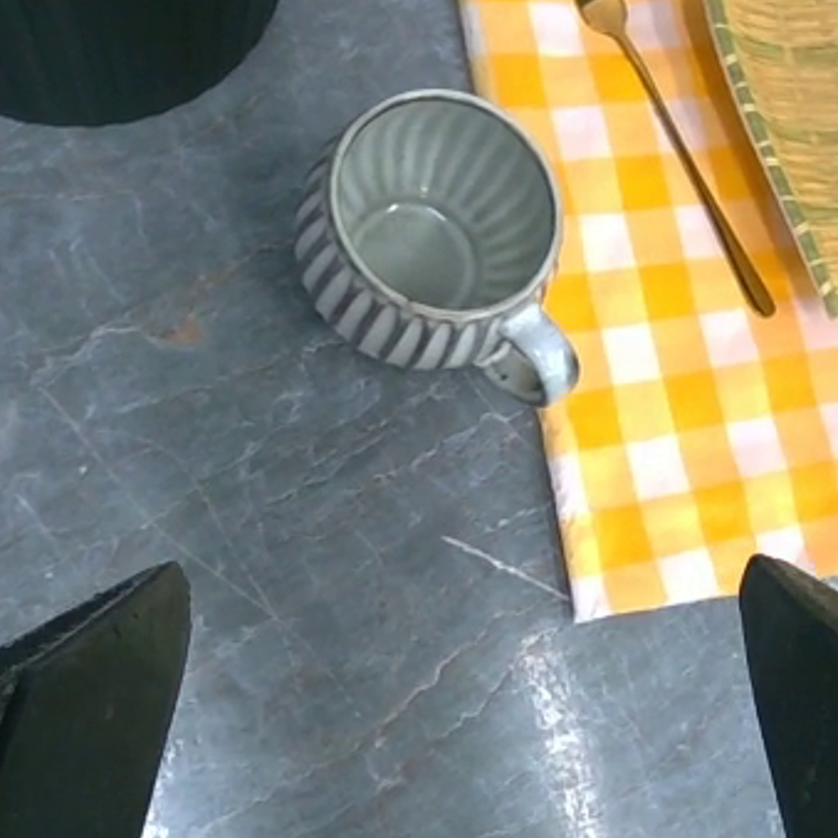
Find the small grey mug and give the pixel.
(423, 228)

what's the forward distance to the fork near (658, 117) from the fingertips along the tool axis
33.4cm

